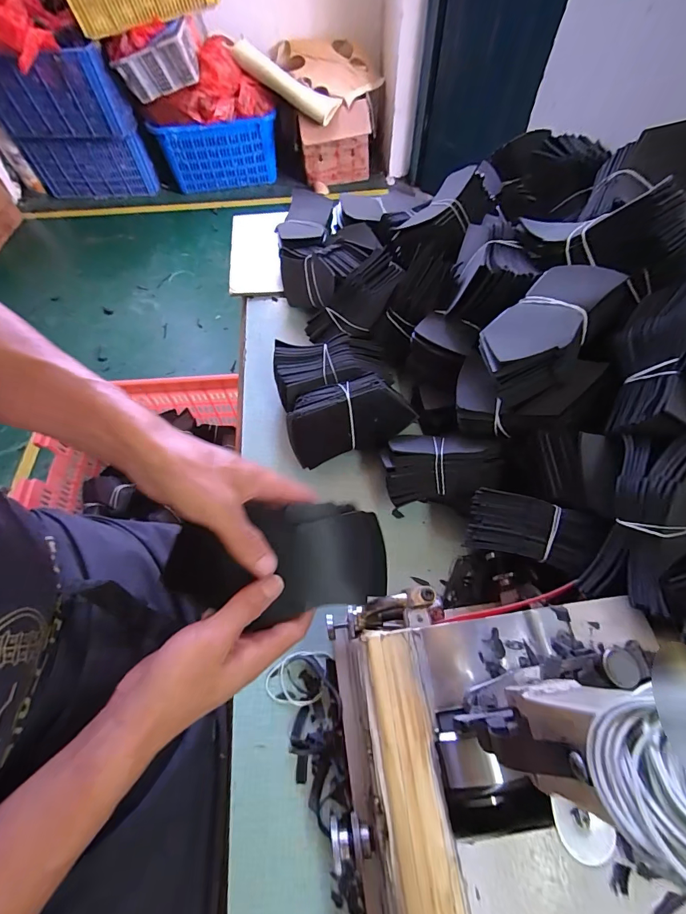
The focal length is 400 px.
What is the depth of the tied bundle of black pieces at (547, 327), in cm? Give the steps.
Opposite edges: (499, 394), (627, 276)
Actual size ~ 17.3 cm
Size in the image = sqrt((627 - 499)**2 + (394 - 276)**2) = 174 px
Depth = focal length * actual size / size in the image = 400 * 17.3 / 174 = 39.8 cm
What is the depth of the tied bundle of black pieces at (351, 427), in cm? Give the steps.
Opposite edges: (288, 437), (407, 401)
Actual size ~ 15.1 cm
Size in the image = sqrt((407 - 288)**2 + (437 - 401)**2) = 124 px
Depth = focal length * actual size / size in the image = 400 * 15.1 / 124 = 48.7 cm
